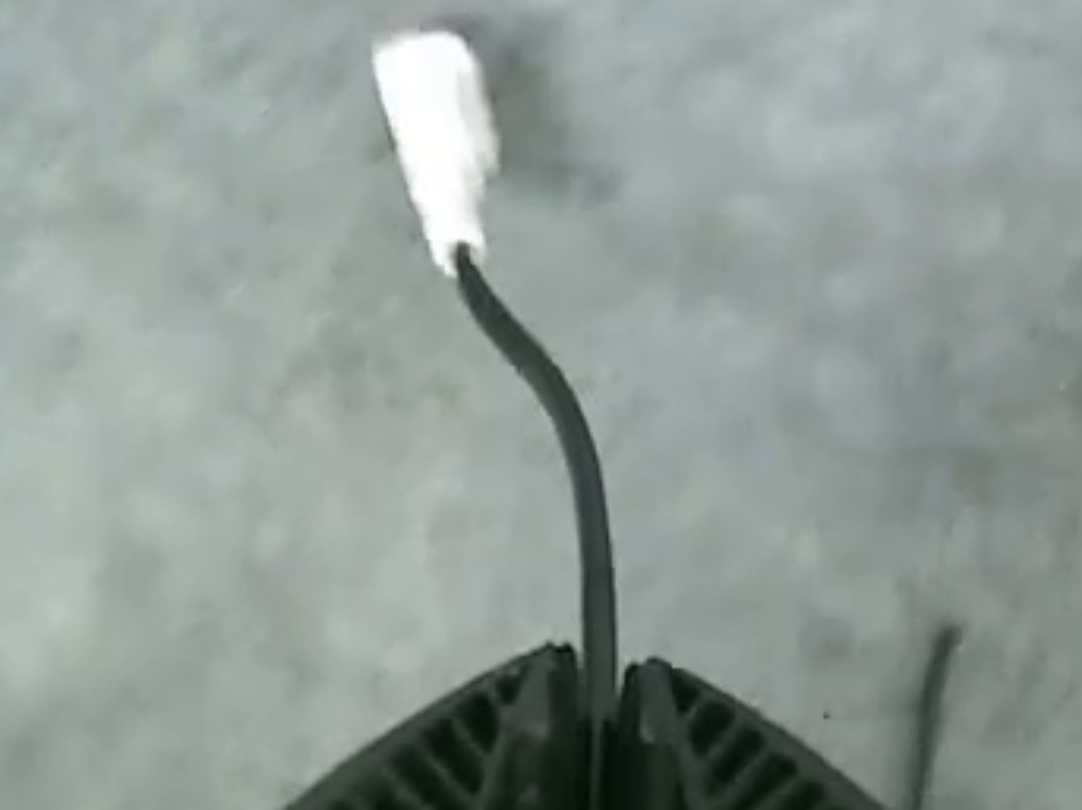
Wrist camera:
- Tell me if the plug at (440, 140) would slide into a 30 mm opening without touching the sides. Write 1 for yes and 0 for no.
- 1
